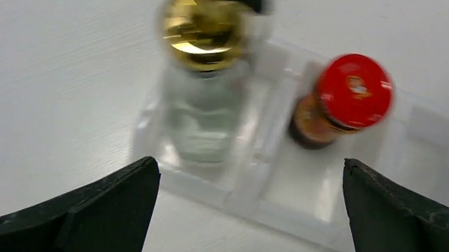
The white tray located at (281, 185) is how far from the camera?
Answer: 38.5cm
Forward gap along the gripper's pointing direction between gripper tips and the red-lidded jar located at (350, 99)?
Answer: 10.1cm
to reach the white tray located at (281, 185) do the jaws go right? Yes or no?
Answer: Yes
Side offset from my fingertips to the red-lidded jar located at (350, 99)?
Answer: 7.5cm to the right
